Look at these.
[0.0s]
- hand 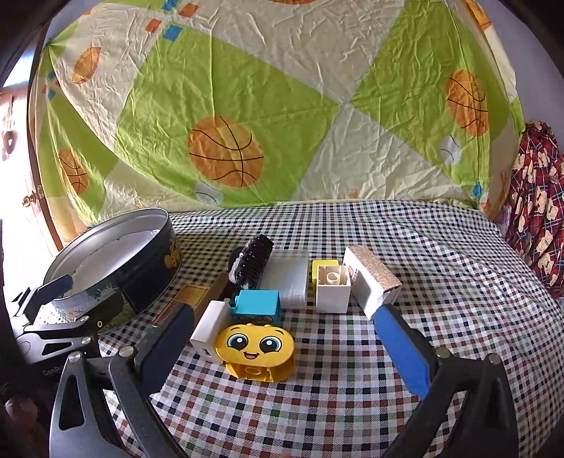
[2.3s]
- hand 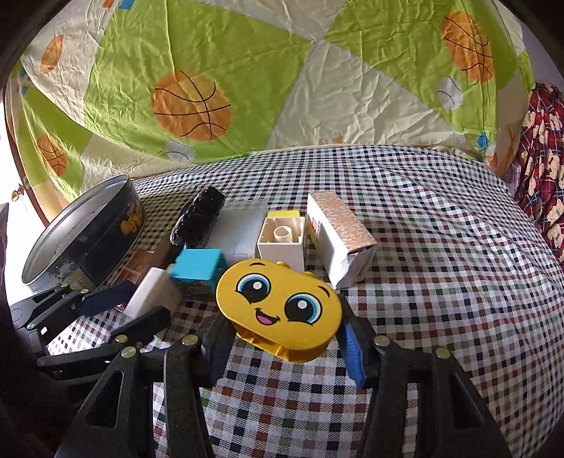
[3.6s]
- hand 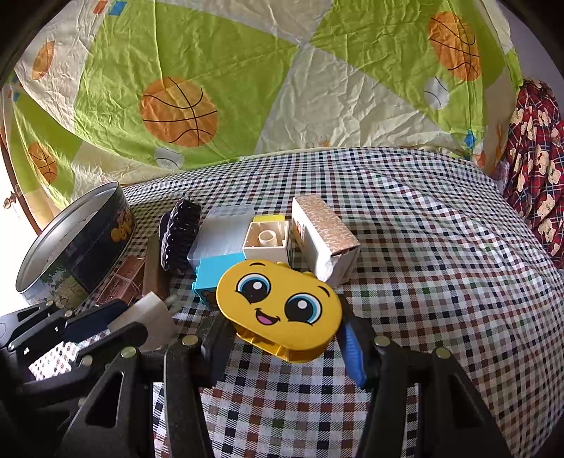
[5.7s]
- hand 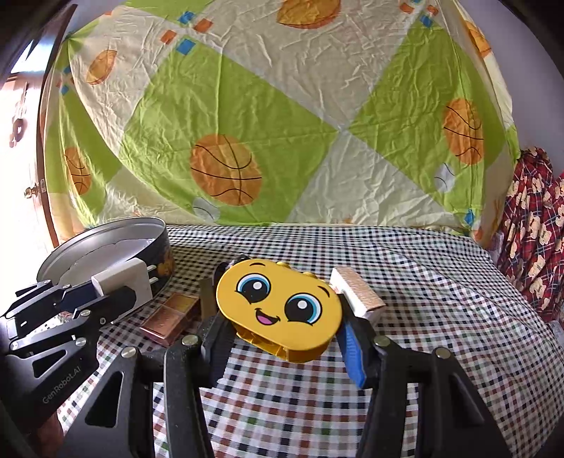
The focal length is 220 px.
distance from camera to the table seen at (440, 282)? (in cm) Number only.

27.0

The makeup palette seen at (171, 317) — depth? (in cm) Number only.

20.3

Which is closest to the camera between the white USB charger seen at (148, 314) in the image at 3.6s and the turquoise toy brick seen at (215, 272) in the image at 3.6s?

white USB charger

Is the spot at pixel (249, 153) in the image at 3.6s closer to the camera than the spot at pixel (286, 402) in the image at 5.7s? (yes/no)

no

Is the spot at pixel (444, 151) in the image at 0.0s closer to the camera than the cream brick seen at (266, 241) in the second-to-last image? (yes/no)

no

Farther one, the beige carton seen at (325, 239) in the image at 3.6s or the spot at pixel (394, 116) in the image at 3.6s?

spot at pixel (394, 116) in the image at 3.6s

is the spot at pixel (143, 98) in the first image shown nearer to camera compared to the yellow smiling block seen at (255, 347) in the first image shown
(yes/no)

no

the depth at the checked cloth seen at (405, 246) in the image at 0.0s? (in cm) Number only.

30.0

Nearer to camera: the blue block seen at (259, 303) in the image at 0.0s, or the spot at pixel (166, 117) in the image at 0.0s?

blue block seen at (259, 303) in the image at 0.0s

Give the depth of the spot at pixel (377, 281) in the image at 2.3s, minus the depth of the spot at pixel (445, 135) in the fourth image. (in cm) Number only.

-17.6

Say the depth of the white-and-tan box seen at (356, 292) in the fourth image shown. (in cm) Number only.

20.6

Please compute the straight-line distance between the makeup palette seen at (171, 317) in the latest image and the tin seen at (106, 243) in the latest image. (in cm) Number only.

32.5

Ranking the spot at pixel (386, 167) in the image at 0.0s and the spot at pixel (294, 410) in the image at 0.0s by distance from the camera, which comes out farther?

spot at pixel (386, 167) in the image at 0.0s

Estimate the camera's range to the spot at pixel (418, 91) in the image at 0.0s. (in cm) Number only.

29.2

